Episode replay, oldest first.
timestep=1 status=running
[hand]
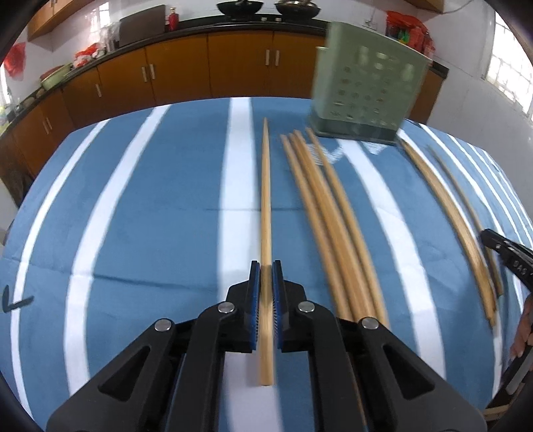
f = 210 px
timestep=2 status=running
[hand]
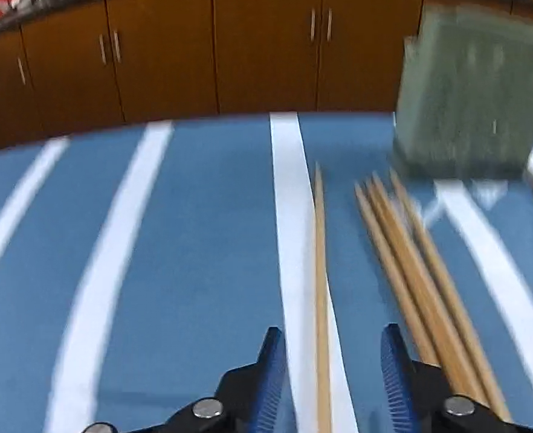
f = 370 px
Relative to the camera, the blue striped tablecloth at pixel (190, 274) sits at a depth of twenty-three centimetres.
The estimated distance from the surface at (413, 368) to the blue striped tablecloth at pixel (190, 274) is seventeen centimetres.
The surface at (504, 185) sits twenty-nine centimetres from the camera.
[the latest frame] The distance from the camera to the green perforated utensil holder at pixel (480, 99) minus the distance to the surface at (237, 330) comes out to four centimetres.
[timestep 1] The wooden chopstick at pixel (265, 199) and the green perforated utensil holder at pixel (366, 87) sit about eighteen centimetres from each other.
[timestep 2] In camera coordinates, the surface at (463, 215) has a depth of twenty-six centimetres.
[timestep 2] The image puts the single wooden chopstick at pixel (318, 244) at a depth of twenty-four centimetres.
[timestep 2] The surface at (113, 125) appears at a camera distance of one hundred forty centimetres.
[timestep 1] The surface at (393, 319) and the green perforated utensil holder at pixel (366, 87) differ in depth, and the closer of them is the surface at (393, 319).
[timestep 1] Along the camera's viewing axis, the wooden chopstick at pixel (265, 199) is sixteen centimetres out.
